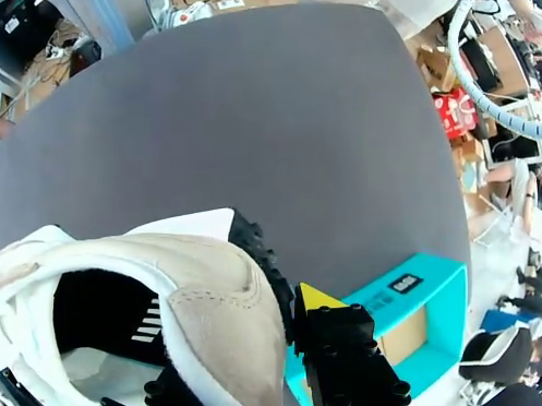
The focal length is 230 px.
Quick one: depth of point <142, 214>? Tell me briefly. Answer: Roughly 35.2 cm.
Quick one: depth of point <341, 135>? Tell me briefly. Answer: Roughly 41.1 cm.
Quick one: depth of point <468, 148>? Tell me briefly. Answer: Roughly 117.7 cm.
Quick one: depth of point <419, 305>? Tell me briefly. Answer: Roughly 28.3 cm.
